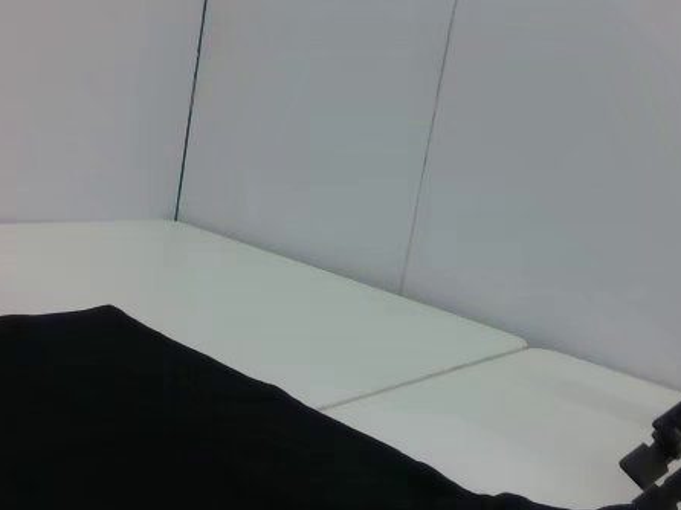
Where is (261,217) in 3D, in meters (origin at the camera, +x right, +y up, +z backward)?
(-0.104, 0.050, -1.222)

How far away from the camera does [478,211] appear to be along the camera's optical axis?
1.043m

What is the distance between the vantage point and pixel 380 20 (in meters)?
1.091

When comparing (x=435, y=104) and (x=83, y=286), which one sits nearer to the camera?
(x=83, y=286)

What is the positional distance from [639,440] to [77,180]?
28.82 inches

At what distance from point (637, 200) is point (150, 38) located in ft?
2.070

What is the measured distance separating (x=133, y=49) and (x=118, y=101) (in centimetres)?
6.8

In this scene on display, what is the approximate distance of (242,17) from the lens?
1.207 meters

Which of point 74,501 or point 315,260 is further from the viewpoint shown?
point 315,260

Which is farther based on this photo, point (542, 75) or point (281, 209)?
point (281, 209)

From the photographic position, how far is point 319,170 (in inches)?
45.75

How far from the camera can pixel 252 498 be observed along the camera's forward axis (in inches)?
20.77

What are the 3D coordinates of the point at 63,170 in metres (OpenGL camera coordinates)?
(-0.342, 0.105, -1.137)

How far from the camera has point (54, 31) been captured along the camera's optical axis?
1.074 m

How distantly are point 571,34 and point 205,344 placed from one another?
492mm

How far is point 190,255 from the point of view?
43.69 inches

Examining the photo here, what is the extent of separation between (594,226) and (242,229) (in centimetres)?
47.8

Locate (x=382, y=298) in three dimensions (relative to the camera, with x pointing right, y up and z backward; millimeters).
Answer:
(48, -50, -1074)

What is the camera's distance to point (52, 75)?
108.8 cm

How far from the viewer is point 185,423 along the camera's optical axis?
60.9cm

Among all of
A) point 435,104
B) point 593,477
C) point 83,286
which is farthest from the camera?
point 435,104

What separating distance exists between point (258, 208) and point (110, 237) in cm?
20.3

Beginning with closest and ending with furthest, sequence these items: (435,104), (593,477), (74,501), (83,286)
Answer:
(74,501) → (593,477) → (83,286) → (435,104)
